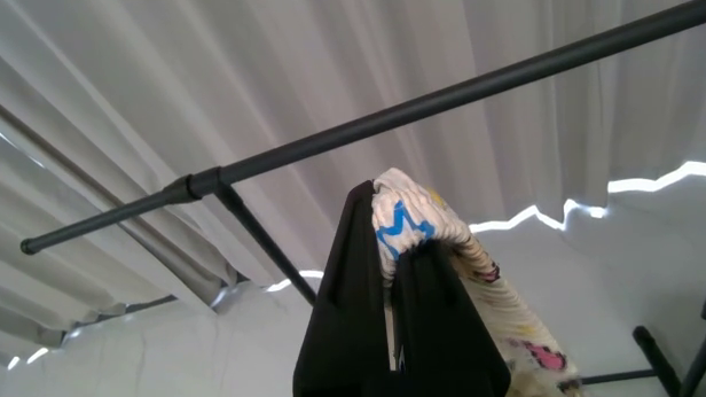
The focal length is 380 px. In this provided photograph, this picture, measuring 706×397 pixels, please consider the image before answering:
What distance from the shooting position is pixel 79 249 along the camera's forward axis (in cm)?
161.1

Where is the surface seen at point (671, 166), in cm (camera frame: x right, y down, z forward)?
(117.9, -11.7, 138.8)

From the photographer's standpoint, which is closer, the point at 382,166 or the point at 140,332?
the point at 382,166

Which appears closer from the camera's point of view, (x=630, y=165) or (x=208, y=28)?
(x=208, y=28)

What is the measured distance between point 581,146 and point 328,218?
946 mm

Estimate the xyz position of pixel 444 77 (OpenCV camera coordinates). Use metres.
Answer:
(0.274, -0.362, 1.124)

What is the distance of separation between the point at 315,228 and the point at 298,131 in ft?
1.568

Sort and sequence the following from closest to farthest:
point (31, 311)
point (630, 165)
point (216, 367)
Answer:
point (630, 165), point (216, 367), point (31, 311)

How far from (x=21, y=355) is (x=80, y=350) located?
1.431 ft

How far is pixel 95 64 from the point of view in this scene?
1.034 metres

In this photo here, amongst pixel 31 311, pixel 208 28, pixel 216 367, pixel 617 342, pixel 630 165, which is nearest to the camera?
pixel 208 28

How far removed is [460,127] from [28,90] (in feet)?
4.472

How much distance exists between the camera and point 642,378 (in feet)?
3.417

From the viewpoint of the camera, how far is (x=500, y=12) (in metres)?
0.998

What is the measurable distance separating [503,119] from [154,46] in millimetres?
1075

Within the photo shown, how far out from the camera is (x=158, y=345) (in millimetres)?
1789

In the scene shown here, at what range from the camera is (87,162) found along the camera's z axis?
128.3 cm

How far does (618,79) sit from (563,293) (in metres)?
0.705

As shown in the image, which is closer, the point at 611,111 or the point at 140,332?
the point at 611,111

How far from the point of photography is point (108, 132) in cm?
119.6

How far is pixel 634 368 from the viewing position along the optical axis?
106.7 cm

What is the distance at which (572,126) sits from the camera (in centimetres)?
122.3

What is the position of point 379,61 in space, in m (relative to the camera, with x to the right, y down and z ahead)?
(0.078, -0.395, 1.079)
